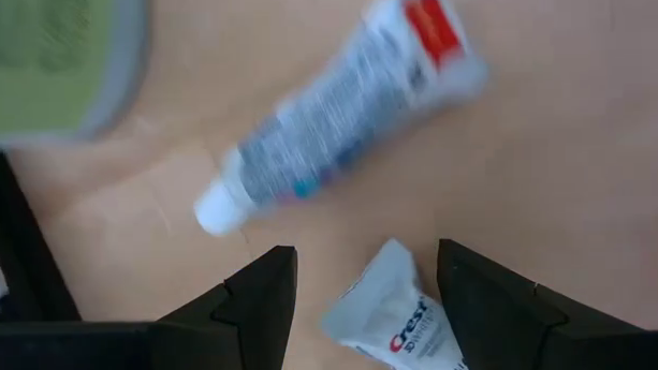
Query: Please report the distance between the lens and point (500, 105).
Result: 9.7 cm.
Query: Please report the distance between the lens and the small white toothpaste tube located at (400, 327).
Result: 10.1 cm.
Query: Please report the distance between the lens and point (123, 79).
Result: 13.3 cm.
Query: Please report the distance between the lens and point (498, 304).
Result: 7.1 cm.
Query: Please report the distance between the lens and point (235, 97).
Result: 13.0 cm.
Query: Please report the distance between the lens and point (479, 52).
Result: 9.7 cm.
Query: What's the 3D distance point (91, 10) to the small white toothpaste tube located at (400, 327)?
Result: 13.8 cm.
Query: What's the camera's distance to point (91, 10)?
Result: 11.2 cm.
